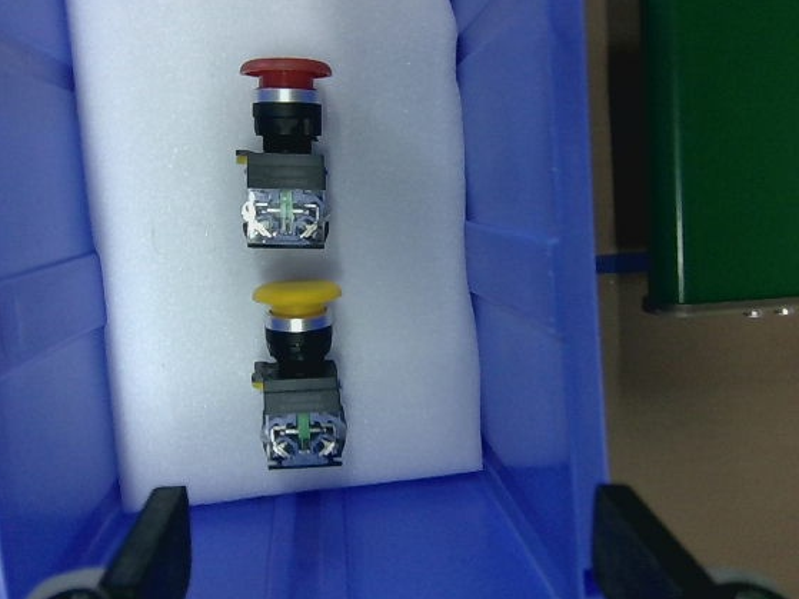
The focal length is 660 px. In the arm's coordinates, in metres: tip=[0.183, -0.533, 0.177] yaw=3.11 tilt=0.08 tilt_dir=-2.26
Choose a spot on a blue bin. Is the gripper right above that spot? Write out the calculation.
Blue bin: at (499, 531)
Spot straight below the gripper: (359, 366)
Offset right in the picture ≈ 0.055 m
Offset up in the picture ≈ -0.061 m
Picture right, in the arm's axes = (cos(yaw), sin(yaw)) = (cos(3.11), sin(3.11)) = (-1.000, 0.032)
Picture up, in the arm's axes = (-sin(yaw), cos(yaw)) = (-0.032, -1.000)
Move = offset right · picture right + offset up · picture up = 0.055 · (-1.000, 0.032) + (-0.061) · (-0.032, -1.000) = (-0.053, 0.063) m
Goal = tip + move = (0.183, -0.533) + (-0.053, 0.063) = (0.130, -0.470) m
Length of the move = √((-0.053)² + 0.063²) = 0.082 m
Lined up (within 0.02 m)? 0.082 ≥ 0.02, so no
